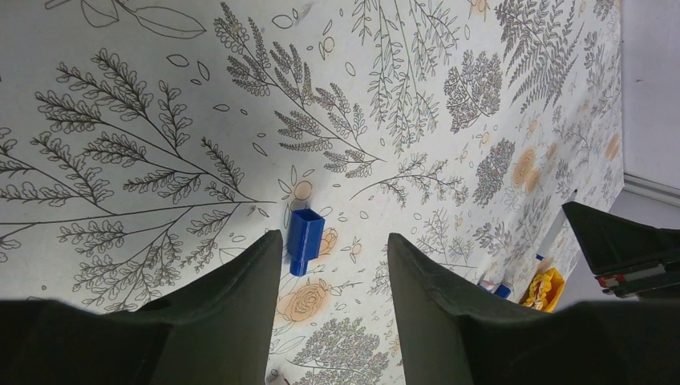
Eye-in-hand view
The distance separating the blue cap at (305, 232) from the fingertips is 0.021 metres.
